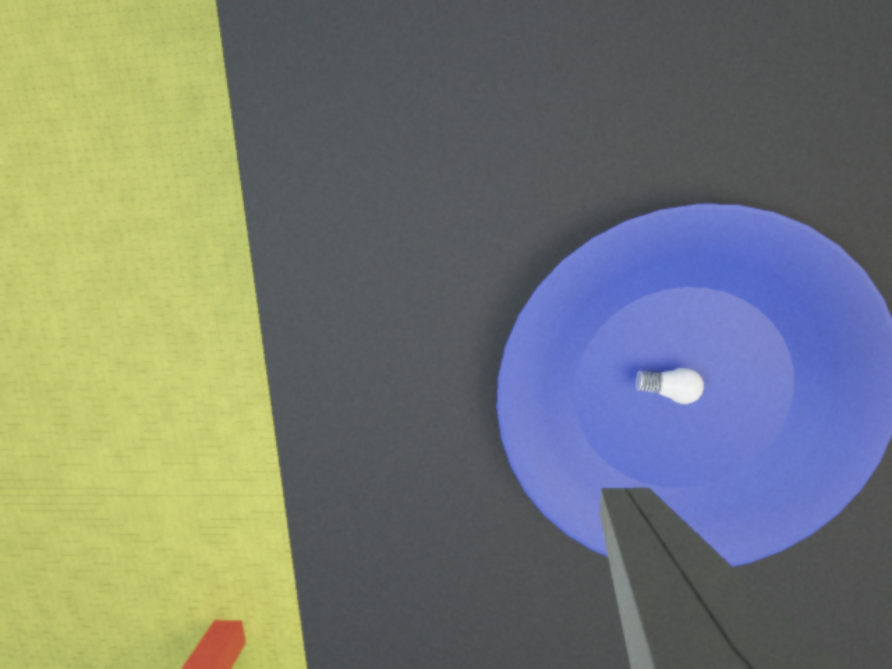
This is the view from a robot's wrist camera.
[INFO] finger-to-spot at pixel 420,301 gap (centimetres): 27
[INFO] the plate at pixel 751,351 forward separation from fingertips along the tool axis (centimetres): 25
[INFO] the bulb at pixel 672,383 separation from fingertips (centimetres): 26
